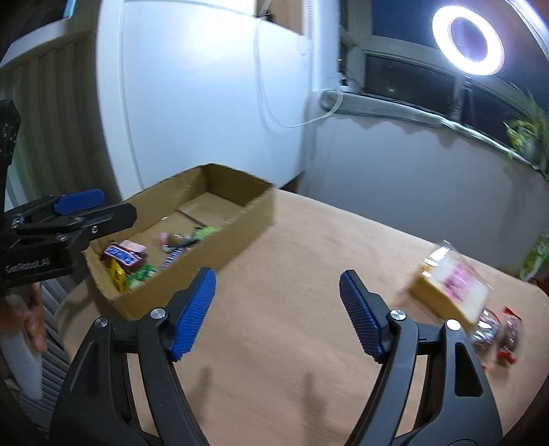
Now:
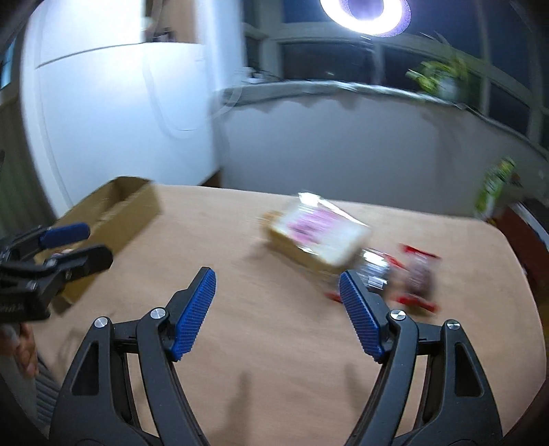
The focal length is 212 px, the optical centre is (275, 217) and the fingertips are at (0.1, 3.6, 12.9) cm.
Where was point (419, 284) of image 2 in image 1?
[512, 342]
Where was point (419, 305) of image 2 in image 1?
[505, 358]
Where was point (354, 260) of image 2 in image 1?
[479, 318]
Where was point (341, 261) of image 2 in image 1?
[475, 319]
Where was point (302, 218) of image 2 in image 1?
[451, 273]
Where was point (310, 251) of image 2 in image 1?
[454, 306]
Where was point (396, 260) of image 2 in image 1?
[499, 319]
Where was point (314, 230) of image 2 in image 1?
[458, 287]
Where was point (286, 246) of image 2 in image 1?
[432, 298]
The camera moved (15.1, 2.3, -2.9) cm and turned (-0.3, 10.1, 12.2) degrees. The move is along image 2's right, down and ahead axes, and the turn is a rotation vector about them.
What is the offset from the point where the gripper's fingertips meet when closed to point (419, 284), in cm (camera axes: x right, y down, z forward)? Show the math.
In image 1: (512, 342)
Lens distortion: too large to triangulate
Depth by eye ~ 16.8 cm
Right of the camera ~ 14.4 cm
Down from the camera ~ 6.8 cm
From the fingertips = (right, down, depth) - fingertips = (14.4, 6.8, 16.8) - (0.1, 3.6, 12.9) = (14.3, 3.2, 3.9) cm
Is that point where the fingertips would close? no
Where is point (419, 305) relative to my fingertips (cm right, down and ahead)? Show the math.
In image 1: (505, 358)
Lens distortion: too large to triangulate
Depth by eye ~ 16.2 cm
Right of the camera ~ 14.4 cm
Down from the camera ~ 8.9 cm
From the fingertips = (right, down, depth) - fingertips = (14.4, 8.9, 16.2) - (0.1, 3.6, 12.9) = (14.3, 5.3, 3.3) cm
Is that point where the fingertips would close? no
